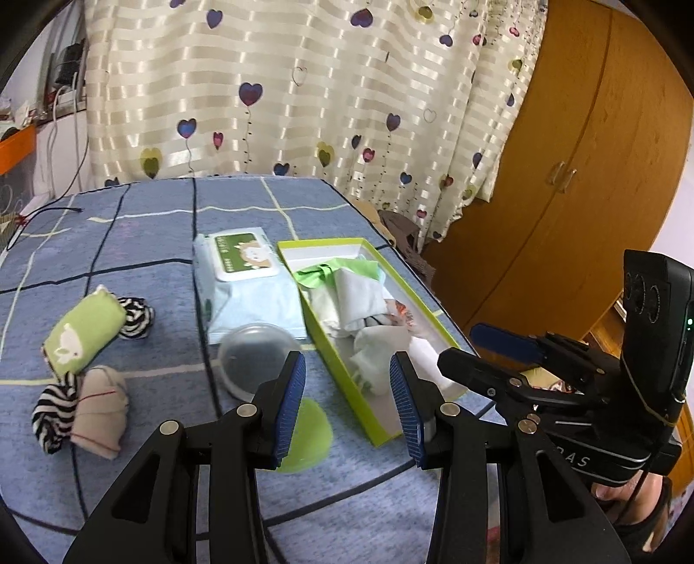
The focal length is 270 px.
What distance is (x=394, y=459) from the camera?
0.700 ft

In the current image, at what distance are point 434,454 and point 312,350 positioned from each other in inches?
8.94

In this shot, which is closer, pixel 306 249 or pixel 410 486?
pixel 410 486

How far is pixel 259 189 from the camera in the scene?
53.4 cm

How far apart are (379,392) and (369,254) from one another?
24.6 cm

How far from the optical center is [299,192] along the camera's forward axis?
57.2 cm

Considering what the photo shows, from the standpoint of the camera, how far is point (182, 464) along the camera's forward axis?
53 mm

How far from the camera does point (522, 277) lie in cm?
84.1

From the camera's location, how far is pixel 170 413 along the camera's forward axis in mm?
180

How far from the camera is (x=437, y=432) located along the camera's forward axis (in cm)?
7.2

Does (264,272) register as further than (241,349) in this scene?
Yes

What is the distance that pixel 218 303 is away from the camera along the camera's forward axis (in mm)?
231

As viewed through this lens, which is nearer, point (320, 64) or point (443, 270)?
point (320, 64)

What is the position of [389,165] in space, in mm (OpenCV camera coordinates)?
(155, -444, 858)

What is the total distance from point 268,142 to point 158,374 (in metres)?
0.610

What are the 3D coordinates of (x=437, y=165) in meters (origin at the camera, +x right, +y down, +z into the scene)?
(0.330, -0.451, 0.840)

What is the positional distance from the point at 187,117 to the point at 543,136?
43.15 inches

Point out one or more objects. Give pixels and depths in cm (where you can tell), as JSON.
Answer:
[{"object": "green disc", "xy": [312, 430], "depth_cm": 16.5}, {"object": "cream striped curtain", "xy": [304, 87], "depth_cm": 50.6}, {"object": "clear round lid", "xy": [256, 360]}, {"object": "wooden wardrobe", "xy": [585, 174]}]
